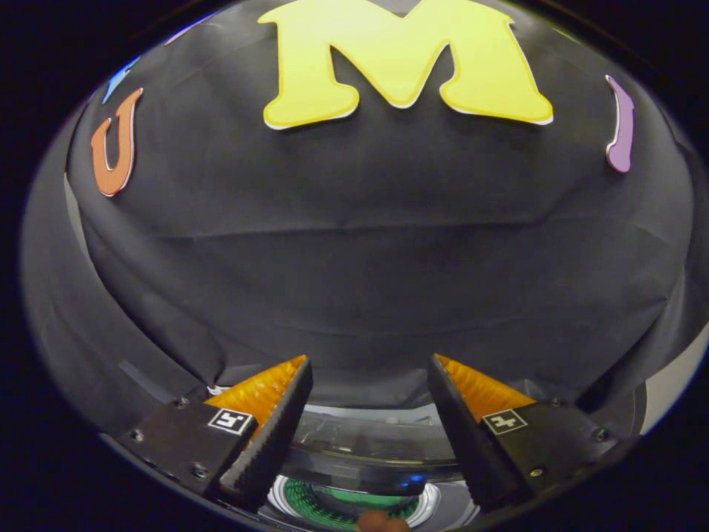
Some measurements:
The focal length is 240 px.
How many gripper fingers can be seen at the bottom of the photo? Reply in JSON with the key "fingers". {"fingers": 2}
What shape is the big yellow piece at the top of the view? It is shaped like the letter M.
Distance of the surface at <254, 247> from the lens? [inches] 12.9 in
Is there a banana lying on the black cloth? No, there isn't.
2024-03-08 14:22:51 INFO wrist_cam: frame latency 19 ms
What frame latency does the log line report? 19 ms
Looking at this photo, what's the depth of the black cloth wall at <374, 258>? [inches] 12.6 in
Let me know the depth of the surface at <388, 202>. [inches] 10.7 in
